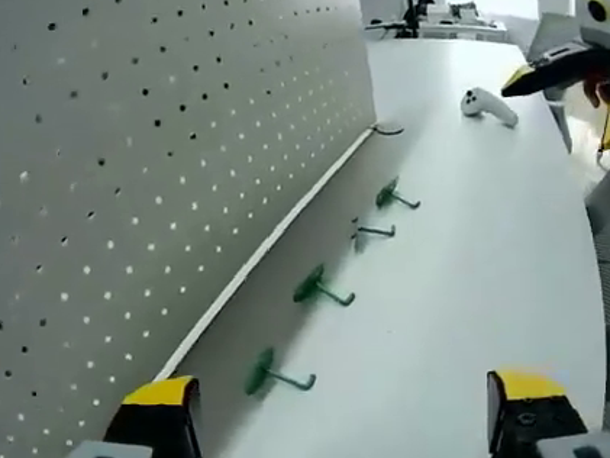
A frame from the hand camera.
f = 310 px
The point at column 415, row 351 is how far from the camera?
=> I'd estimate 20.9 centimeters.
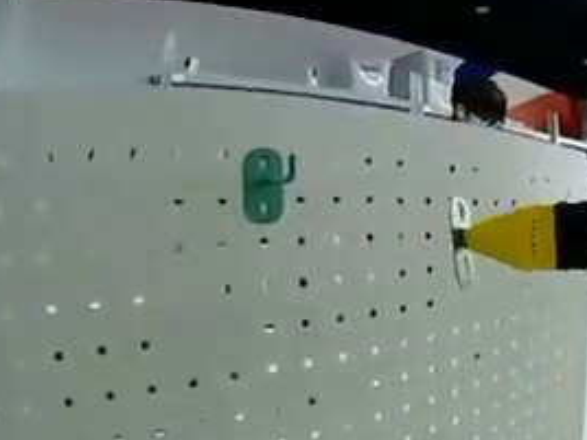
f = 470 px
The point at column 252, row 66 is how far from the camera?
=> I'd estimate 290.5 centimeters.
